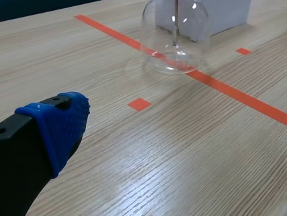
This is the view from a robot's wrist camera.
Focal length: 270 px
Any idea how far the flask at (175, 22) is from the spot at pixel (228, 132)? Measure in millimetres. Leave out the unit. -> 148
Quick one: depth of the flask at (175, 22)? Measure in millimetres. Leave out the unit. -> 321
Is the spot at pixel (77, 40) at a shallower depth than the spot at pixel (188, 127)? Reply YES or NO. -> NO
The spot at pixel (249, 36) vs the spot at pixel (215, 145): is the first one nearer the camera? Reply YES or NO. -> NO
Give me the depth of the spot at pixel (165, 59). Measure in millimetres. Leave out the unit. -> 344
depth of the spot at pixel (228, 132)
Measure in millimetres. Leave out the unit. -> 270
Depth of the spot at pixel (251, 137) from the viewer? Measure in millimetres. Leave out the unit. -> 262
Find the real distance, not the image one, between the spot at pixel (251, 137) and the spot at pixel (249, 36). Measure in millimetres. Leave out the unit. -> 274
